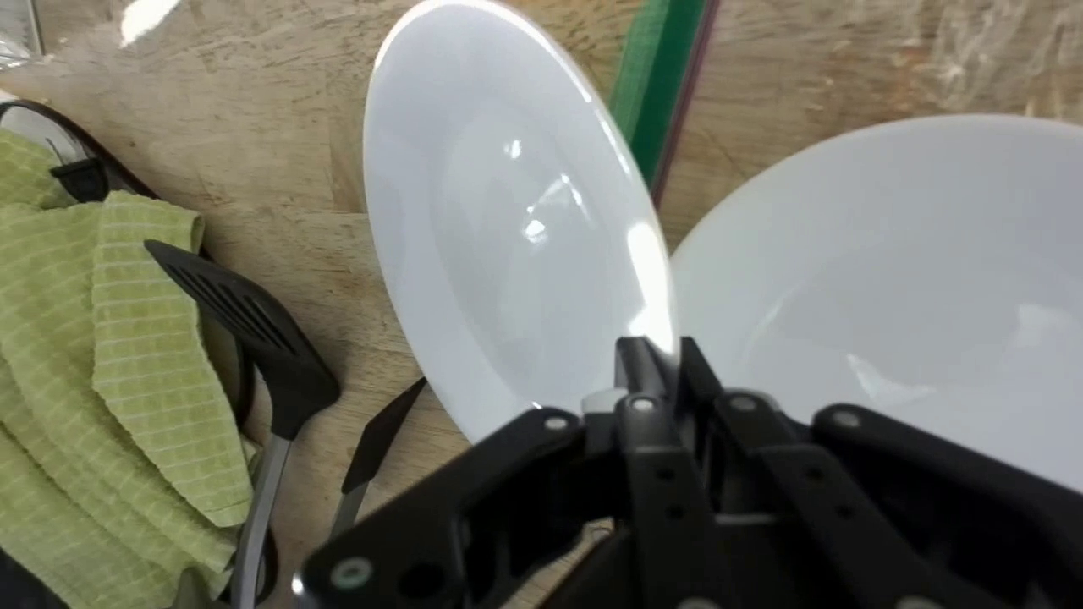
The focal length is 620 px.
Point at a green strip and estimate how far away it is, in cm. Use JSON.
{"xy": [665, 93], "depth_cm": 20.2}
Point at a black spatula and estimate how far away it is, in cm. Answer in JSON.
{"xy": [271, 338], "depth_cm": 29.5}
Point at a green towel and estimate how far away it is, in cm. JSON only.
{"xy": [126, 364], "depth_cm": 32.0}
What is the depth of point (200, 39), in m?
0.305
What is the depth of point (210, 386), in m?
0.336
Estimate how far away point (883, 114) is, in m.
0.175
